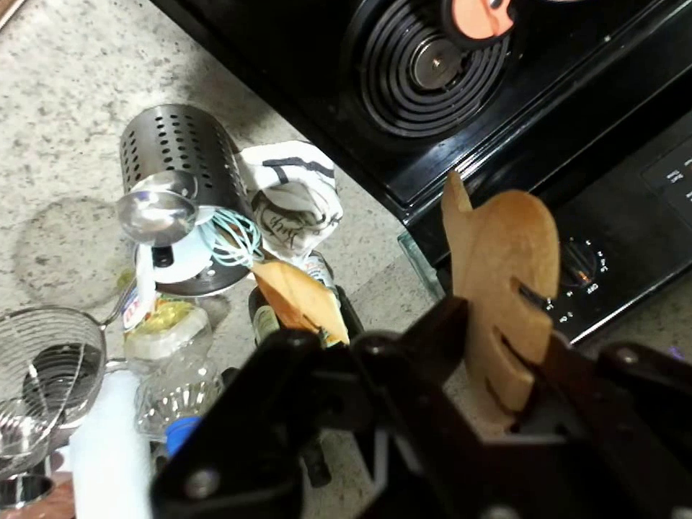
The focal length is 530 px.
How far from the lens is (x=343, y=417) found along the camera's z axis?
105mm

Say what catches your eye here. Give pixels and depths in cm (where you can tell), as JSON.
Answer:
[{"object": "wire strainer", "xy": [1, 404]}, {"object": "cloth", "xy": [294, 194], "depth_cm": 67.3}]

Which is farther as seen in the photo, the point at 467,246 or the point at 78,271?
the point at 78,271

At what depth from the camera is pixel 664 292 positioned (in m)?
0.574

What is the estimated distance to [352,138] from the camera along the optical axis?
24.92 inches

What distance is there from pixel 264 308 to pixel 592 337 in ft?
1.491

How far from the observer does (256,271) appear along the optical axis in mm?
466

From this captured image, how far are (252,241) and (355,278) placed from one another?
1.521 feet

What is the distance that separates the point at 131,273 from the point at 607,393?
715 mm

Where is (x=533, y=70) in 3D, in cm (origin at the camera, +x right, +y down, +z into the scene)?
(23.9, -24.1, 66.6)

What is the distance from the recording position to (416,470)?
0.086 meters

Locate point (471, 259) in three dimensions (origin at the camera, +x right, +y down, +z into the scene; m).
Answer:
(0.037, 0.000, 0.156)

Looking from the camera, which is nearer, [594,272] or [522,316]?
[522,316]

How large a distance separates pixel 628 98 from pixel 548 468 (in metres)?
0.700

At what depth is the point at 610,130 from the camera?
0.655 m

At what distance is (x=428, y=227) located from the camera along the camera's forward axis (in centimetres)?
74.5

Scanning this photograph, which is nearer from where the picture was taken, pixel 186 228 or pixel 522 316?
pixel 522 316

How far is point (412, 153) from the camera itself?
687 mm
